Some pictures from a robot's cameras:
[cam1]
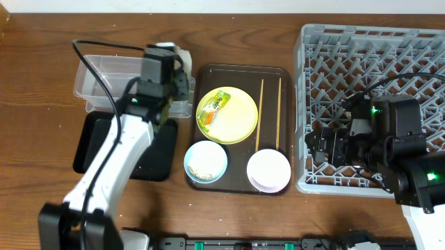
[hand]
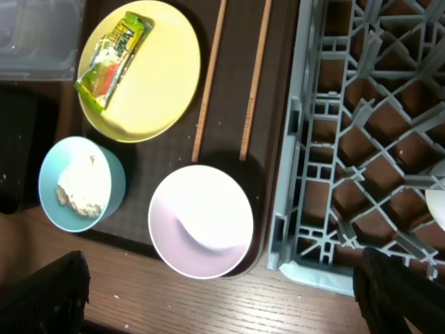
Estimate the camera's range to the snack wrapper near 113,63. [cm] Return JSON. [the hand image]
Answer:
{"answer_cm": 39.9}
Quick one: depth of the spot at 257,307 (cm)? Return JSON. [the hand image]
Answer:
{"answer_cm": 34.6}
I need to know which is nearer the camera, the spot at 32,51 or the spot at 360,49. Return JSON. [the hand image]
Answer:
{"answer": "spot at 360,49"}
